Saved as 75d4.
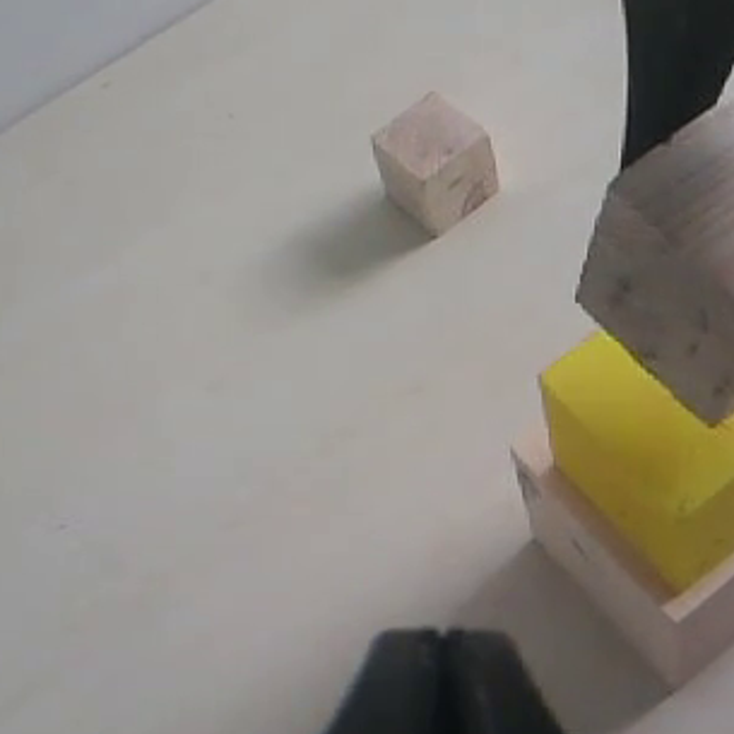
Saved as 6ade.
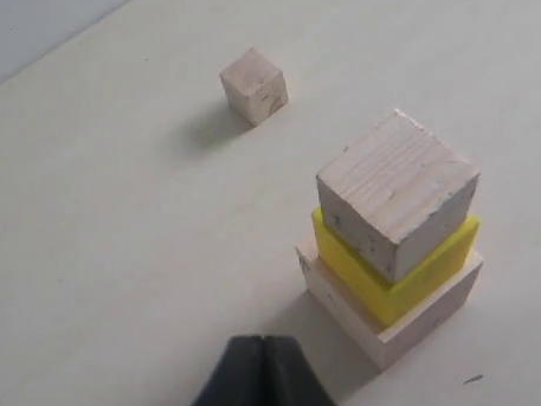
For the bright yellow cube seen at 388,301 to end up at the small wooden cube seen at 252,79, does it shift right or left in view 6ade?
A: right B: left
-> B
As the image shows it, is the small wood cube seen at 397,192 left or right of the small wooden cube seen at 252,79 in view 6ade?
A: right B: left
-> A
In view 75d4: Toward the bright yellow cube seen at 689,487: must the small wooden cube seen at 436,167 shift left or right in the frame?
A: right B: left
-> A
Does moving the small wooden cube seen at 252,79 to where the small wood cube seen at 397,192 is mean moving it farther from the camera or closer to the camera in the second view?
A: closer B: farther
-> A
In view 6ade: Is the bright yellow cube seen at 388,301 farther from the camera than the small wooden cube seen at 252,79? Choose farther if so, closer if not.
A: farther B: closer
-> B
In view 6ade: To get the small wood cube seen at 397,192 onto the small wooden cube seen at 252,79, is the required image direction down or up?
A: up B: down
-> A
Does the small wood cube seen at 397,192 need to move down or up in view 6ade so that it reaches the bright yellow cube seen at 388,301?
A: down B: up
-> A
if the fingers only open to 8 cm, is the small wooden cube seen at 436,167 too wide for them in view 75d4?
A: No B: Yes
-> A
